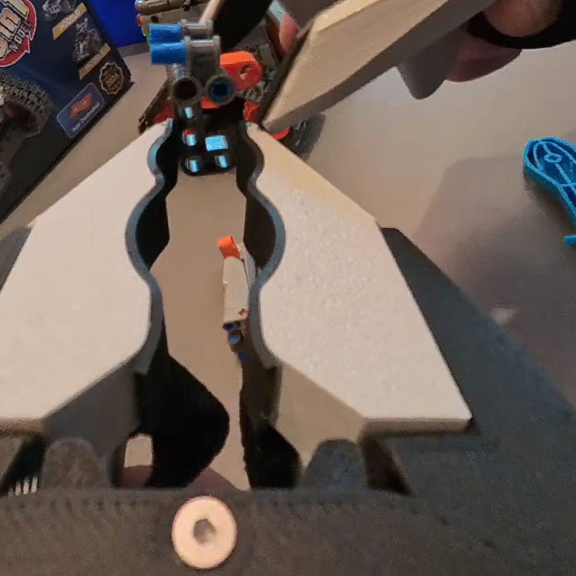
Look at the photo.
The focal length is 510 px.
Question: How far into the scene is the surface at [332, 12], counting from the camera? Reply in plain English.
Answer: Somewhere near 11.0 centimeters.

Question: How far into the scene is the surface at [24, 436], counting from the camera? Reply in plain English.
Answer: Somewhere near 6.3 centimeters.

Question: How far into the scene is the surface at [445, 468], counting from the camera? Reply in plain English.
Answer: Somewhere near 6.7 centimeters.

